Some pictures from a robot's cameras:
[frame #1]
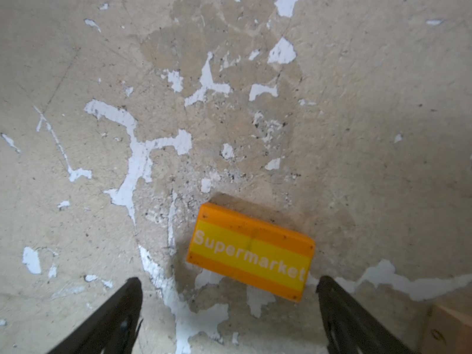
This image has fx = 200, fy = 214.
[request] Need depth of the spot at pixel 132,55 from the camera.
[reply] About 11.9 cm
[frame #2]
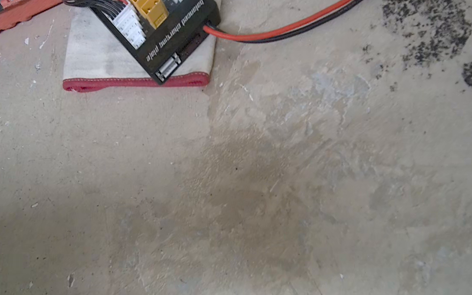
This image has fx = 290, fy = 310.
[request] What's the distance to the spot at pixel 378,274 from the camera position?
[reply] About 16.7 cm
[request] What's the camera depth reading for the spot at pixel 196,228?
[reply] About 19.6 cm
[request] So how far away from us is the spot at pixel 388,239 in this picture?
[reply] About 17.2 cm
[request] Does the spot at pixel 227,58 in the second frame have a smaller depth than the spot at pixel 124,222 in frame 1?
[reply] No
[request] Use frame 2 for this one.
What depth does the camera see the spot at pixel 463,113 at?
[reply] About 18.5 cm
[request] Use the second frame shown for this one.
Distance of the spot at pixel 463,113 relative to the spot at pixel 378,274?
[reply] About 10.1 cm
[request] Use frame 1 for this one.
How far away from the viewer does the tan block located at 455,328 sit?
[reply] About 9.3 cm
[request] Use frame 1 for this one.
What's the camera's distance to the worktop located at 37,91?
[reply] About 12.3 cm
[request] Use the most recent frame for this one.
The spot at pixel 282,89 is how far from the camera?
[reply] About 21.3 cm
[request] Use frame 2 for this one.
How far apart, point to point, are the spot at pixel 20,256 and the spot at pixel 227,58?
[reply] About 22.3 cm
